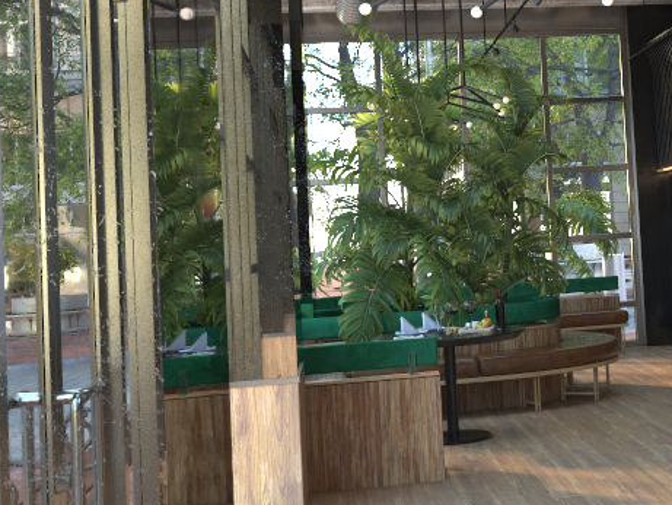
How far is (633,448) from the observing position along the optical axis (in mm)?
8284

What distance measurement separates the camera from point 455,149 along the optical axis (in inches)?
431

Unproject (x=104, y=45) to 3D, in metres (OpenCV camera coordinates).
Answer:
(-0.32, -0.29, 1.90)

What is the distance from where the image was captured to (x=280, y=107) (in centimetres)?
686

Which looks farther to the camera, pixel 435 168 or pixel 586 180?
pixel 586 180

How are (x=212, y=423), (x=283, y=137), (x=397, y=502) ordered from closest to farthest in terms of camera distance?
(x=212, y=423)
(x=283, y=137)
(x=397, y=502)

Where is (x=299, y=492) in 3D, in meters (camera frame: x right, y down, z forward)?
(-0.16, 1.20, 6.87)

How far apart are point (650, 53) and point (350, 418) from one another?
8.37m

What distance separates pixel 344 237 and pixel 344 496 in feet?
11.5

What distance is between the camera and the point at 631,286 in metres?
15.1

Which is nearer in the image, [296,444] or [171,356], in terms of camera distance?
[171,356]

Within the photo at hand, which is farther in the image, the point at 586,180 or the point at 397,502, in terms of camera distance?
the point at 586,180

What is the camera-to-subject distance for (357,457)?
788 centimetres

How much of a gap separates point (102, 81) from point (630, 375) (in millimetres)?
10831

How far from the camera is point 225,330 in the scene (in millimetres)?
2876

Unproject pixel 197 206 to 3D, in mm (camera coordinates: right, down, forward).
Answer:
(-240, -85, 2421)

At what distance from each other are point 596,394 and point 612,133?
521 cm

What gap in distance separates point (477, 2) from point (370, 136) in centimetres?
203

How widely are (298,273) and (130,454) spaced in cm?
571

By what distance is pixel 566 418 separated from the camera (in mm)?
9877

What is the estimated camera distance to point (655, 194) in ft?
48.7

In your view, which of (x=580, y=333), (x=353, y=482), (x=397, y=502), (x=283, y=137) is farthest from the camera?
(x=580, y=333)

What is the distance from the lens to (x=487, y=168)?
11.5m
